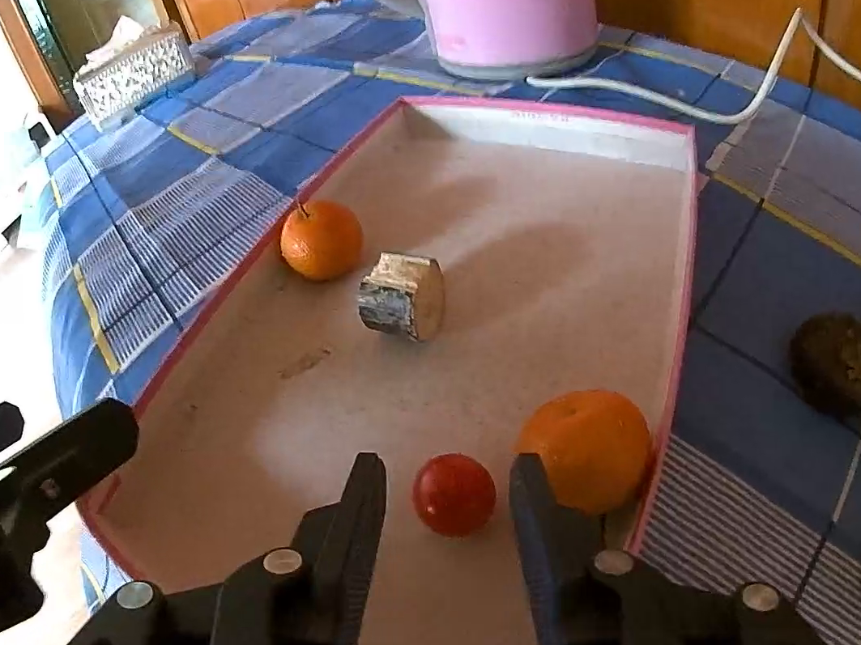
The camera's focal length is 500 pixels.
Prompt: Cutting away the image from the bottom up, is the cut log-like chunk gone before the red tomato at (456, 494)?
Response: No

Prompt: After a vertical flip (top swapped with bottom), which half of the image would the part of the pink-rimmed tray at (674, 335) be in, right or left?
Response: Right

